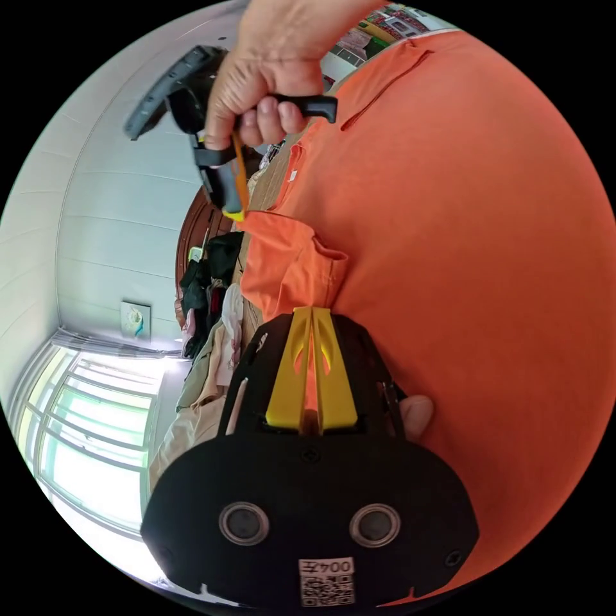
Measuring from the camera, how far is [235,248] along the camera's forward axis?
1583 mm

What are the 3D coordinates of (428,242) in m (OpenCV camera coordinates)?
(0.087, -0.055, 0.113)

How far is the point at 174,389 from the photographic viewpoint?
1.95 m

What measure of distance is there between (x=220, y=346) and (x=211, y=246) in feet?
4.85

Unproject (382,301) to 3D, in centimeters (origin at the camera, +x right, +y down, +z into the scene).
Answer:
(5.9, -1.2, 14.8)

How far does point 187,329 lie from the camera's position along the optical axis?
1354 millimetres

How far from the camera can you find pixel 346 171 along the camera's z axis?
22.1 cm

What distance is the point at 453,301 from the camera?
95 mm

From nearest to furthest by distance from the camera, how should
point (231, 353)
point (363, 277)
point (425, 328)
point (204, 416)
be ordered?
1. point (425, 328)
2. point (363, 277)
3. point (204, 416)
4. point (231, 353)

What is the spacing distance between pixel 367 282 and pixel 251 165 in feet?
8.39

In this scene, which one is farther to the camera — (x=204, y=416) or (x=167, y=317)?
(x=167, y=317)

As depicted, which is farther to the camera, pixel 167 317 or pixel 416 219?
pixel 167 317

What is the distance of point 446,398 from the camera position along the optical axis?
0.09 metres

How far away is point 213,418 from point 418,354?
53.2 cm

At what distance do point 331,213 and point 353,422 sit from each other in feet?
0.85

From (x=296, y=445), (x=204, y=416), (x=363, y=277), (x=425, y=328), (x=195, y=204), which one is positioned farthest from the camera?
(x=195, y=204)

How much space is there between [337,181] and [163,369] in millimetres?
3236

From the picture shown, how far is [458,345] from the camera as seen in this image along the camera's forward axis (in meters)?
0.09

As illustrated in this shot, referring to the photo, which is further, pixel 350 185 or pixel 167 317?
pixel 167 317

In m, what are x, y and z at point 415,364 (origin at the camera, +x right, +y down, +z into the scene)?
(0.071, 0.034, 0.111)

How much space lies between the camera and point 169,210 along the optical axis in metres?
1.70

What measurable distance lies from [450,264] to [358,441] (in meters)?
0.12

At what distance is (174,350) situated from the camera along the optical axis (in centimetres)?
250.8
